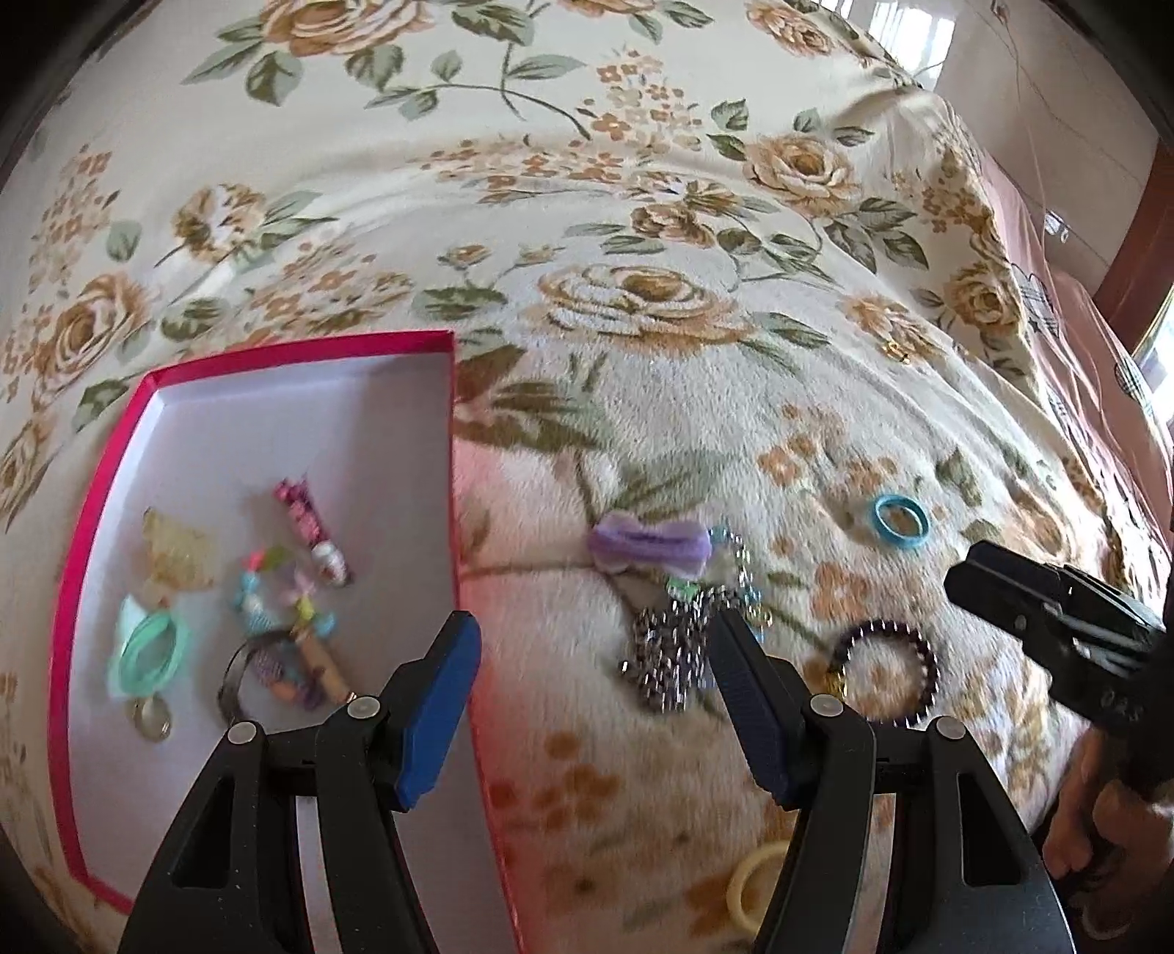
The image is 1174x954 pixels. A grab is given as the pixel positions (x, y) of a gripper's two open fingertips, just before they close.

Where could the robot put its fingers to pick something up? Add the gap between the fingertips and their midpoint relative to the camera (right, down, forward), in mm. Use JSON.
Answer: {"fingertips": [[894, 580], [906, 481]], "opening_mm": 80, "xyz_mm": [176, 13, 215]}

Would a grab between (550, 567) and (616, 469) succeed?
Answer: No

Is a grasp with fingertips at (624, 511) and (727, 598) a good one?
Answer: No

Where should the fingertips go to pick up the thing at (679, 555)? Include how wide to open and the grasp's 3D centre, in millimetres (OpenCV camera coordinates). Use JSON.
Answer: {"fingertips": [[579, 517], [718, 575]], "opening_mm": 64, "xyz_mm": [22, 18, 188]}

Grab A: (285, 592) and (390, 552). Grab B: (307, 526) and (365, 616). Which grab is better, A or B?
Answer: A

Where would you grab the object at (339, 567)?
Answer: [[305, 591], [364, 544]]

